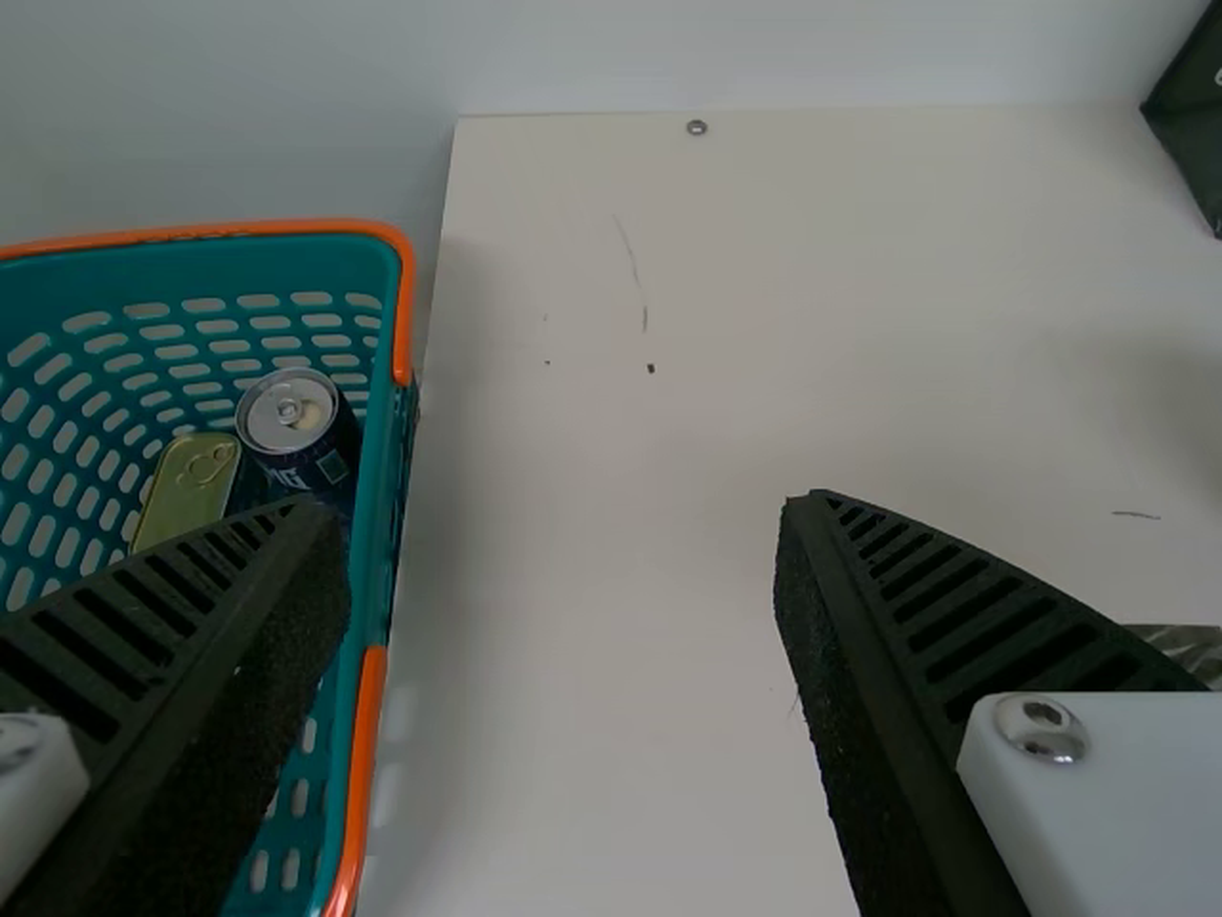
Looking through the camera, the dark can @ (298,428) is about 39.0 cm away.
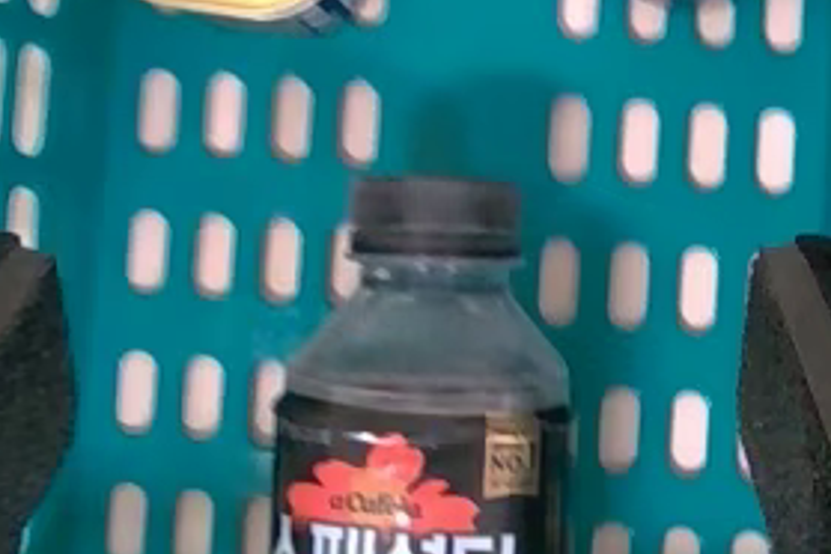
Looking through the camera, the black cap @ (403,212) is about 25.1 cm away.
